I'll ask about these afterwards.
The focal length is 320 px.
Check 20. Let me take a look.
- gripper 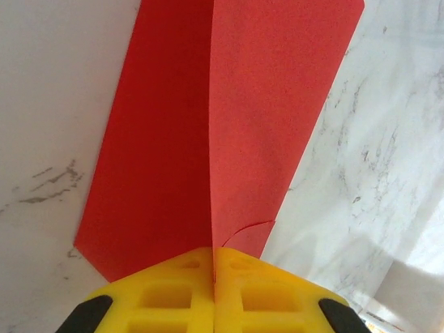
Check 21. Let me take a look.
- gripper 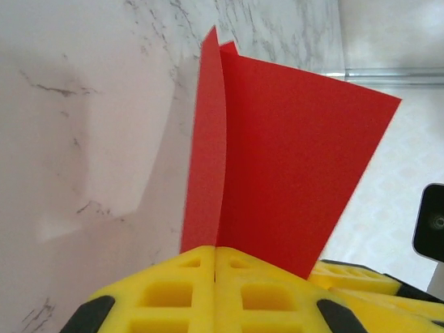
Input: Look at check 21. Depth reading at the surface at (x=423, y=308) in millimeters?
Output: 132
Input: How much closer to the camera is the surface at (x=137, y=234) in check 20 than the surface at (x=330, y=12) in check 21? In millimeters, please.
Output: 384
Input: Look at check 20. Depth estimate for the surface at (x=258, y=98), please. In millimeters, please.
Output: 104
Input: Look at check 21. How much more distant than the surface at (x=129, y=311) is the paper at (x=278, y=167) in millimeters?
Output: 52
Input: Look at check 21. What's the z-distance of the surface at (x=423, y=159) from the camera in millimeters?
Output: 681
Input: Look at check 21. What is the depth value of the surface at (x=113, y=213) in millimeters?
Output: 121
